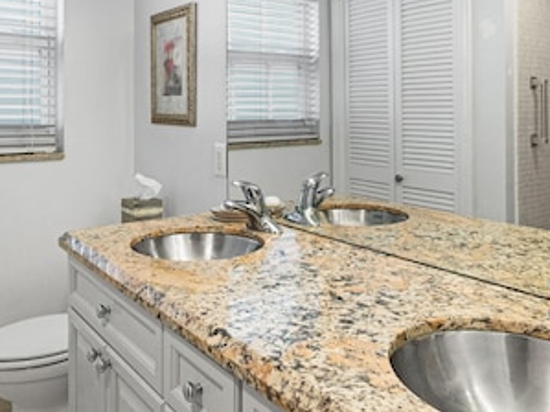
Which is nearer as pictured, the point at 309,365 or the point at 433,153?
the point at 309,365

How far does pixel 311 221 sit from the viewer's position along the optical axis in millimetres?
1824

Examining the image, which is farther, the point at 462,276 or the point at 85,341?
the point at 85,341

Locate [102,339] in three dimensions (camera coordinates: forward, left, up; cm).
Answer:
(154, 47, -35)

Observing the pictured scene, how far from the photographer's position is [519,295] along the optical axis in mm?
1192

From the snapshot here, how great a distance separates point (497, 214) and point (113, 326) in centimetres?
100

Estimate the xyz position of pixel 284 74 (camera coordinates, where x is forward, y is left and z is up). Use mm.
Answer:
(1837, -30, 456)

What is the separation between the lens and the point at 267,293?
123 cm

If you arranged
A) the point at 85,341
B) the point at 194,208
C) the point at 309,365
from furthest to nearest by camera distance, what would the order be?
the point at 194,208
the point at 85,341
the point at 309,365

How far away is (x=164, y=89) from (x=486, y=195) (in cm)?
163

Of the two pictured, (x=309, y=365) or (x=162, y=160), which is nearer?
(x=309, y=365)

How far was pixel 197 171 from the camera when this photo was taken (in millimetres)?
2343

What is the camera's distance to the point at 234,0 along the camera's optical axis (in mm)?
1988

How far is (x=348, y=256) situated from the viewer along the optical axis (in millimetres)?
1525

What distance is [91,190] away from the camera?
2731mm

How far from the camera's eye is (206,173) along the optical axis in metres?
2.28

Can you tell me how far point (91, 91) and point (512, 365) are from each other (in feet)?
7.41

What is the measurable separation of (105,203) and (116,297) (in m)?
1.44

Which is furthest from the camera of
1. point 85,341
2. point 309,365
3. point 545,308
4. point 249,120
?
point 249,120

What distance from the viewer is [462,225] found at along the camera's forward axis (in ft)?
4.59

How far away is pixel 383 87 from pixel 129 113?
168 centimetres

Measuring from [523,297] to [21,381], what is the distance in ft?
5.63

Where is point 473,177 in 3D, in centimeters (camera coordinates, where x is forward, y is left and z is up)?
(135, -47, 8)
